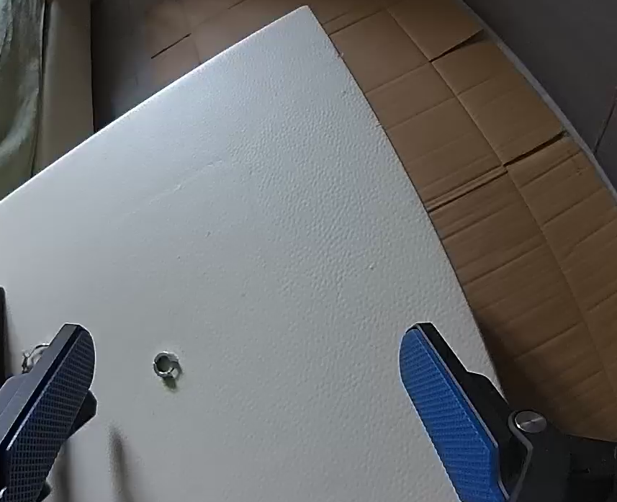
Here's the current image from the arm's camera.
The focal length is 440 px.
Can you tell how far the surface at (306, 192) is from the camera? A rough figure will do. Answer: approx. 8 inches
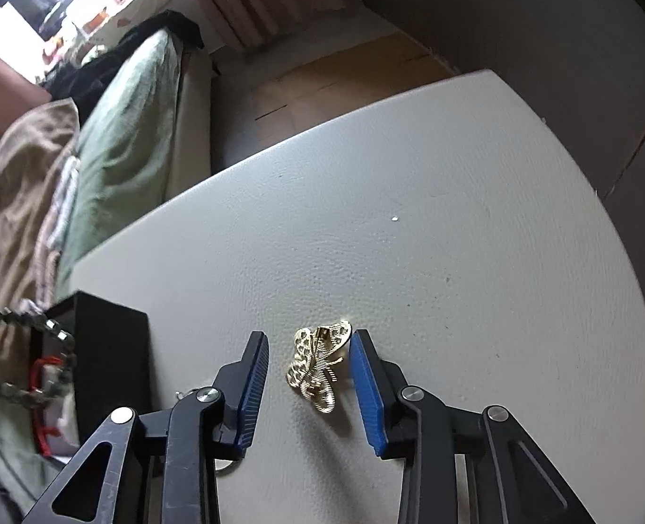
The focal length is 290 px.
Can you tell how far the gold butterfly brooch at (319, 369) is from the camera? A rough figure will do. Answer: approx. 5 inches
